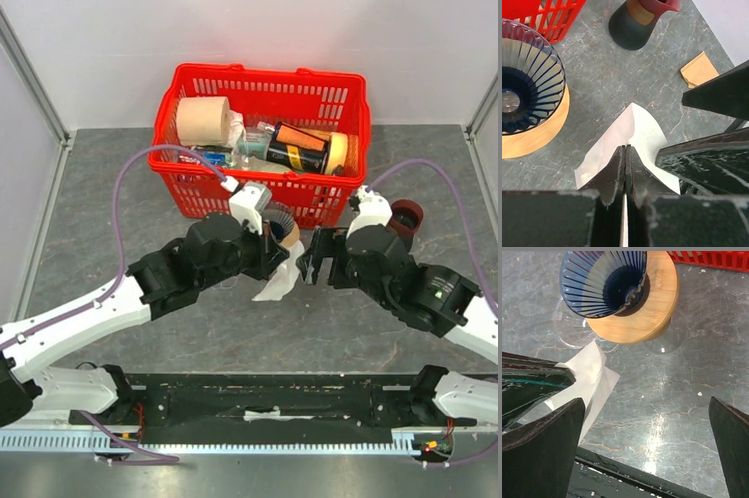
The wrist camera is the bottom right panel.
What's the forward offset of the dripper at column 603, row 277 from the fingertips along the tool axis? Report lengths in millimeters. Answer: 173
To center the gripper on the dripper at column 603, row 277, go left or right? Answer: left
Identify whether the filter at column 591, row 374 is left or right of the gripper in the image. Answer: left
